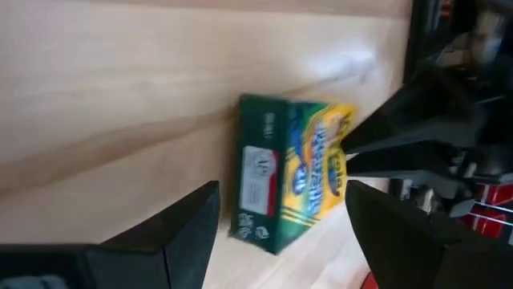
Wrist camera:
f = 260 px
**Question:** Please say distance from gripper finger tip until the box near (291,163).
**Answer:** 19 millimeters, roughly.

